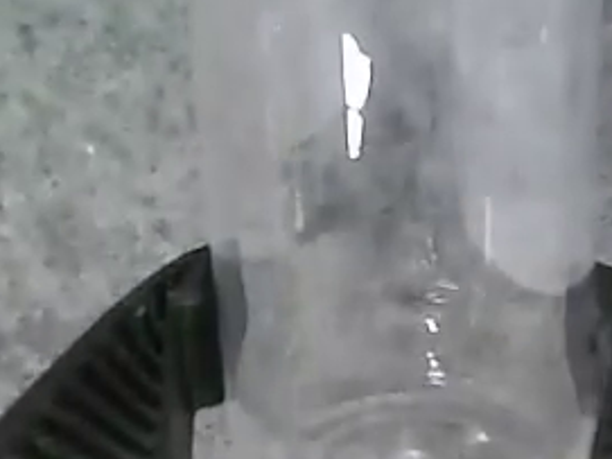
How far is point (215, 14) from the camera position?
4.71 inches

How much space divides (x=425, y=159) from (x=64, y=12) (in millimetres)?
47

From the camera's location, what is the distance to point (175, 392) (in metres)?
0.11

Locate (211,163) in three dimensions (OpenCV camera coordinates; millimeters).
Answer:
(-12, -8, 129)

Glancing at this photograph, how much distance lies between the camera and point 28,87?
0.13m

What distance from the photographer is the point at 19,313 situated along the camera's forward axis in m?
0.14

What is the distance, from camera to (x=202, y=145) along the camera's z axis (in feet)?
0.42

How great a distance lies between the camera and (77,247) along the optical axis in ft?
0.44

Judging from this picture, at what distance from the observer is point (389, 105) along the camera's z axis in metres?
0.12

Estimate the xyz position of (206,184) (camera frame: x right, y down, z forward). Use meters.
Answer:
(-0.012, -0.006, 0.130)

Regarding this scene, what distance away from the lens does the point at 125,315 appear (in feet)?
0.38
